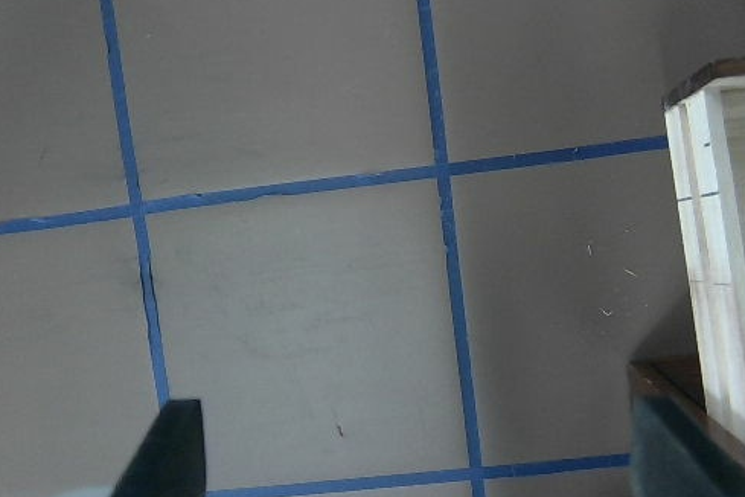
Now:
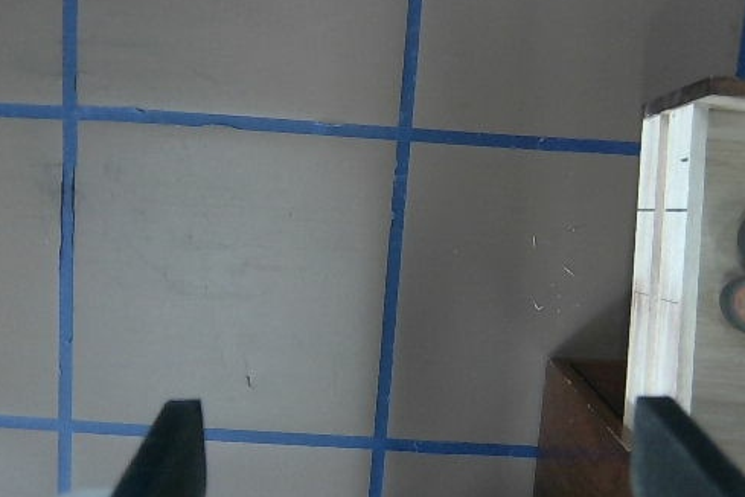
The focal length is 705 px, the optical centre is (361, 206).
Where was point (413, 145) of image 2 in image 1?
[453, 179]
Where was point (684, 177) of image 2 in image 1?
[710, 161]
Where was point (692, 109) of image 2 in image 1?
[703, 94]
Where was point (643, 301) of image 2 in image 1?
[700, 288]
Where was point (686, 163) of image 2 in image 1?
[709, 148]
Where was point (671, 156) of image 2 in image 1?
[695, 143]
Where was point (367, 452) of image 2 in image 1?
[466, 483]
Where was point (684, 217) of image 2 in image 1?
[718, 199]
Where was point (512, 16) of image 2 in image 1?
[523, 40]
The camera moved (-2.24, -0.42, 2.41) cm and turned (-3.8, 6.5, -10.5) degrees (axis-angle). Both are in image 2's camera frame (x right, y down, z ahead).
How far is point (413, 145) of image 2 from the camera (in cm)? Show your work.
In image 1: (453, 179)
Lens distortion: small
Without the rotation = (453, 179) rotated by (3.8, -6.5, 10.5) degrees = (381, 143)
Disparity in x = 381 - 413 = -32 px
Pixels from centre = 381 - 361 = 20 px
Depth = (focal length · move right - pixels from centre · move ahead) / disparity = (705 · (-2.24) - 20 · 2.41) / (-32) = (-1579.2 - 48.2) / (-32) = -1627.4 / (-32) = 50.9 cm
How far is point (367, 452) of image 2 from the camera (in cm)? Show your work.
In image 1: (466, 483)
Lens distortion: small
Without the rotation = (466, 483) rotated by (3.8, -6.5, 10.5) degrees = (338, 436)
Disparity in x = 338 - 367 = -29 px
Pixels from centre = 338 - 361 = -23 px
Depth = (focal length · move right - pixels from centre · move ahead) / disparity = (705 · (-2.24) - (-23) · 2.41) / (-29) = (-1579.2 - (-55.43)) / (-29) = -1523.77 / (-29) = 52.5 cm
